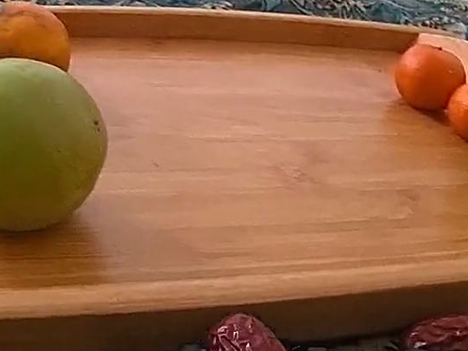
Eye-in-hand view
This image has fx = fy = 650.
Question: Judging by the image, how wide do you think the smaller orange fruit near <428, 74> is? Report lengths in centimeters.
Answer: About 3.4 centimeters.

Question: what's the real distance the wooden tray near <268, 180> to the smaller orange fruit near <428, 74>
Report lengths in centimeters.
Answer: Straight line: 13.0 centimeters.

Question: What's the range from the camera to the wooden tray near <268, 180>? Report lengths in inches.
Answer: Approximately 10.6 inches.

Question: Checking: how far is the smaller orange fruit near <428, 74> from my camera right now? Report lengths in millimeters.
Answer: Approximately 342 millimeters.

